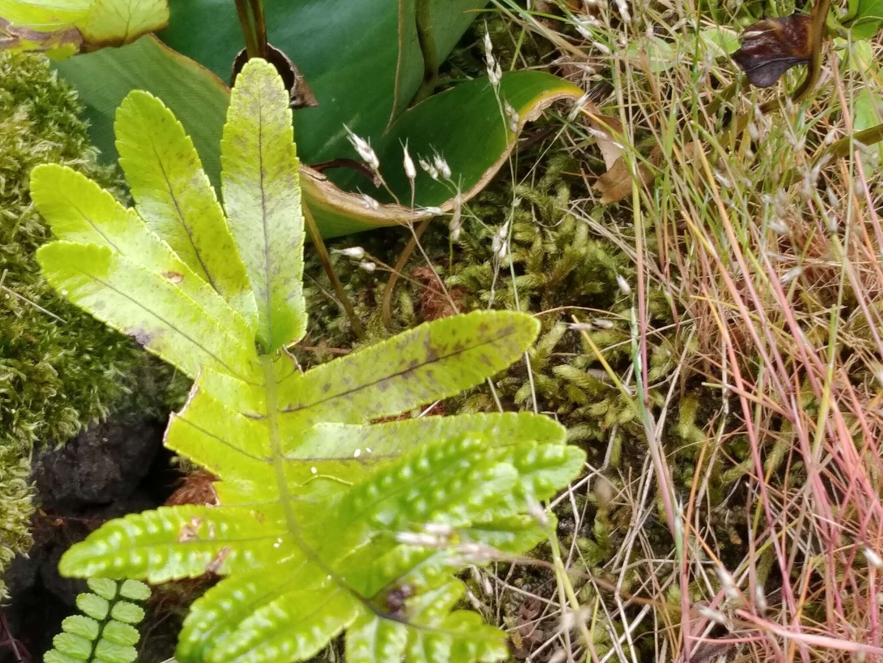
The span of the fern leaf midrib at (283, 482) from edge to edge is 0.2 cm.
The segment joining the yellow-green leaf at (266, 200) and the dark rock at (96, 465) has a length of 9.0 cm.
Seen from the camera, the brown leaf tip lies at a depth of 22.0 cm.
